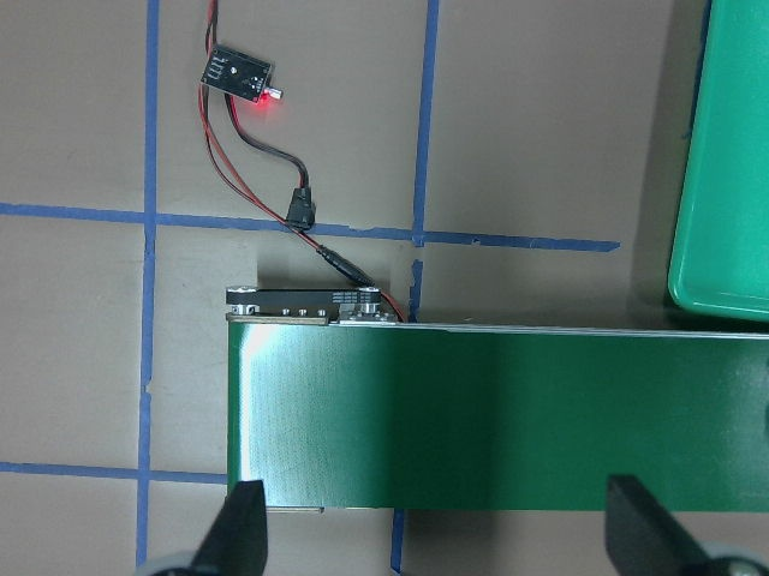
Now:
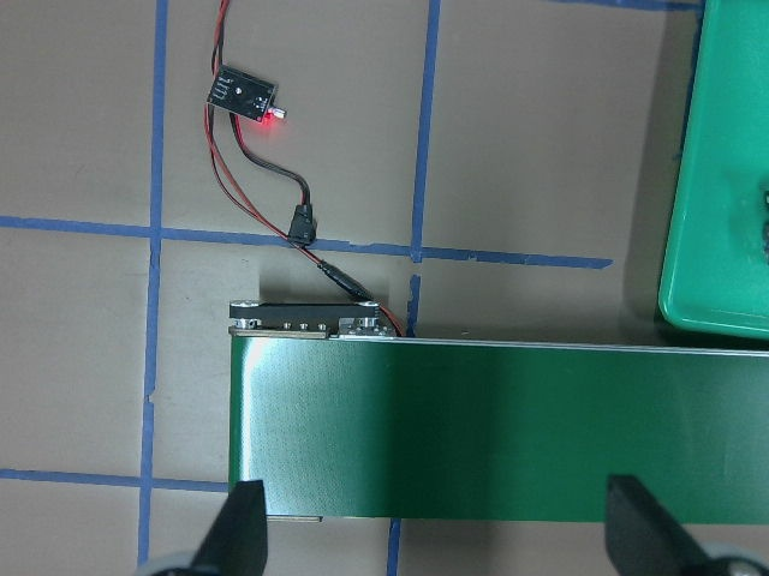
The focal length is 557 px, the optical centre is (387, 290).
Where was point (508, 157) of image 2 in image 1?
[512, 138]
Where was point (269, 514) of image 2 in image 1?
[269, 507]
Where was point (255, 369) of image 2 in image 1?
[253, 356]
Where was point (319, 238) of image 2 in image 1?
[318, 222]
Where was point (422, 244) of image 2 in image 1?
[424, 228]
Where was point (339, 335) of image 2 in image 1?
[339, 321]
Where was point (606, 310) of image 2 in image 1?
[613, 294]
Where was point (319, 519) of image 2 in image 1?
[320, 509]
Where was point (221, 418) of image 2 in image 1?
[220, 408]
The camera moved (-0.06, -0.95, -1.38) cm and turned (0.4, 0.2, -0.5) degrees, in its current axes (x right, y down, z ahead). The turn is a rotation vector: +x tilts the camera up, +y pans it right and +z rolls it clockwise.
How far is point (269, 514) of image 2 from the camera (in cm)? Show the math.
Match in image 1: (269, 507)
Lens distortion: small
Without the rotation = (269, 507) rotated by (-0.4, -0.2, 0.5) degrees = (265, 511)
Shift in x = 265 − 269 = -4 px, too small to triangulate
Depth ≈ 45.9 cm
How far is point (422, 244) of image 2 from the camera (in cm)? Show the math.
Match in image 1: (424, 228)
Lens distortion: small
Without the rotation = (424, 228) rotated by (-0.4, -0.2, 0.5) degrees = (423, 232)
Shift in y = 232 − 244 = -12 px
Pixels from centre = 232 − 290 = -58 px
Depth = (focal length × move down − pixels from centre × move ahead) ÷ shift = (557 × (-0.95) − (-58) × (-1.38)) ÷ (-12) = (-529.15 − 80.04) ÷ (-12) = -609.19 ÷ (-12) = 50.8 cm
